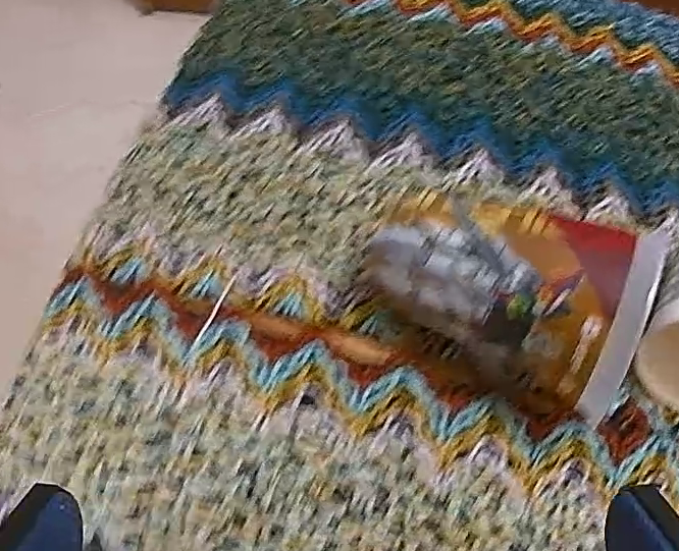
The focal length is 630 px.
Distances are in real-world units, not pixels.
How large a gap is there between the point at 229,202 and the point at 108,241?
2.66 inches

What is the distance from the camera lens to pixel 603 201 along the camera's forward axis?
323 millimetres

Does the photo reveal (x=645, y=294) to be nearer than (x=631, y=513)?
No

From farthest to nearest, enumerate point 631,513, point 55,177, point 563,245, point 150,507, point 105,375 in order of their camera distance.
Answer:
point 55,177 → point 105,375 → point 150,507 → point 563,245 → point 631,513

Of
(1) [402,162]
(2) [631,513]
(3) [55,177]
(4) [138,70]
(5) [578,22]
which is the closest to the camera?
(2) [631,513]

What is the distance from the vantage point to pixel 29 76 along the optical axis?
1.292m

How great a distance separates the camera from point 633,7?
409mm

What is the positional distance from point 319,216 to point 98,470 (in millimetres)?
164

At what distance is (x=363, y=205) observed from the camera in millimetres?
322

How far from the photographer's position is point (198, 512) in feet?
0.816

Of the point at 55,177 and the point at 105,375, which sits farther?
the point at 55,177

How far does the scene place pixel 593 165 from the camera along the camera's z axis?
33.5 cm

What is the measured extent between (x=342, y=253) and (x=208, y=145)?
104mm

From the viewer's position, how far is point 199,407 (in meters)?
0.271

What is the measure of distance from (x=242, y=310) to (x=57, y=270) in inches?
34.49

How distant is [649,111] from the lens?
35.3 centimetres

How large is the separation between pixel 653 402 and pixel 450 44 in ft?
0.812

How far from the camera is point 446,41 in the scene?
38.1 centimetres

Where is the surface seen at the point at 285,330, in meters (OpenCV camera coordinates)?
(-0.025, 0.026, 0.292)

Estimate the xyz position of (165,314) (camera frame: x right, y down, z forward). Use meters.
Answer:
(-0.083, 0.018, 0.293)

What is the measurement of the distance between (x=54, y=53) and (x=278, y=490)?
4.594 ft

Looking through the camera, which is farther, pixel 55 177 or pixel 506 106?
pixel 55 177

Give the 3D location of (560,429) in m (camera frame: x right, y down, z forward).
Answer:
(0.099, 0.068, 0.263)
